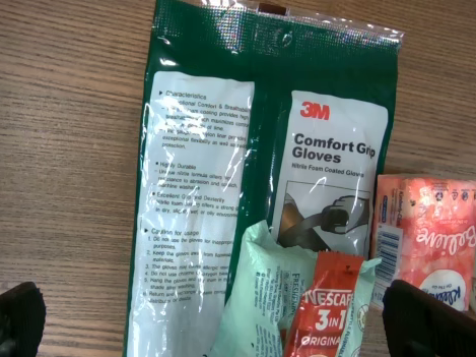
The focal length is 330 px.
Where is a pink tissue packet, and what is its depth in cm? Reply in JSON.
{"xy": [428, 207], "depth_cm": 16.4}
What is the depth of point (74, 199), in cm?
17.1
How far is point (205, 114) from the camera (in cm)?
16.4
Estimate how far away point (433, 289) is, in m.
0.170
